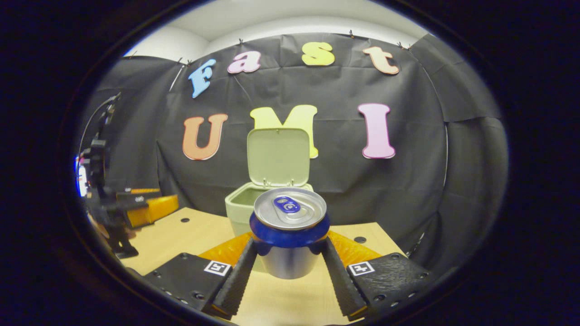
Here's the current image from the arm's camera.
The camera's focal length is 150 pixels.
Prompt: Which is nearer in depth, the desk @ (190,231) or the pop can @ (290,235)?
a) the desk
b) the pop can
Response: b

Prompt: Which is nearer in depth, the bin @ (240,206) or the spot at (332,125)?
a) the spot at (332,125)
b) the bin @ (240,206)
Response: b

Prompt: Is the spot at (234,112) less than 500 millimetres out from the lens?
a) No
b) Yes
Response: a

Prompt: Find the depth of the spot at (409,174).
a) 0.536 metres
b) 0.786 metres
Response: a

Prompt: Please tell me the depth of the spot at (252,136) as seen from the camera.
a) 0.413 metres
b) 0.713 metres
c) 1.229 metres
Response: a

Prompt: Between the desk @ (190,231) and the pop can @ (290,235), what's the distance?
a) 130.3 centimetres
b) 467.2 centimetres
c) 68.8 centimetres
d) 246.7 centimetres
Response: c

